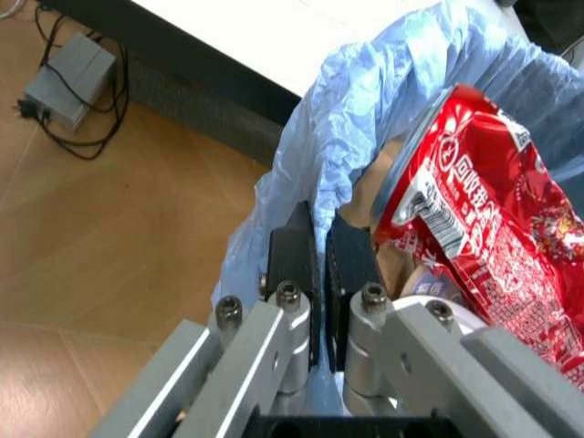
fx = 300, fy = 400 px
Question: Between point (78, 378) and point (237, 165), what's closest to the camera?
Answer: point (78, 378)

Question: Quick one: depth of point (15, 247) in cm?
Answer: about 72.2 cm

Question: Report the point-to-point distance between point (64, 186) and point (40, 177). I need it in cm.
Answer: about 5.6 cm

Question: How far does point (16, 57) lie from the point of view of this shot in cm?
Answer: about 87.6 cm

Question: How far off is point (64, 186) from whoever took this picture in cm?
Answer: about 81.9 cm

